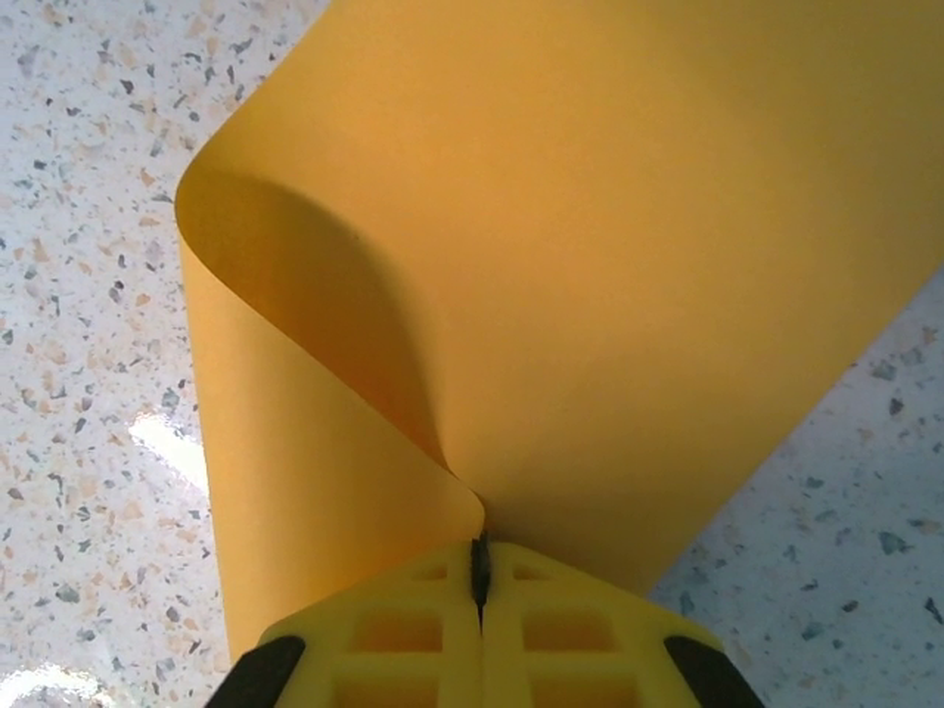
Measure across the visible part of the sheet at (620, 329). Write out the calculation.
Real size ≈ 11.0 cm
Endpoints: (191, 329), (879, 329)
Apparent size = 879 - 191 = 688 px
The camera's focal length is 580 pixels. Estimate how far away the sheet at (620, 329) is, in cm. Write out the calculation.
Distance from the camera = focal length * real size / apparent size = 580 * 11.0 / 688 = 9.3 cm
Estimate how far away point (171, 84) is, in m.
0.098
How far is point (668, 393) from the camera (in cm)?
8.9
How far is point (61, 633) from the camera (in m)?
0.105
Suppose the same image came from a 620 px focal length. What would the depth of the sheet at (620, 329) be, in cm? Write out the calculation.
Distance from the camera = focal length * real size / apparent size = 620 * 11.0 / 688 = 9.9 cm
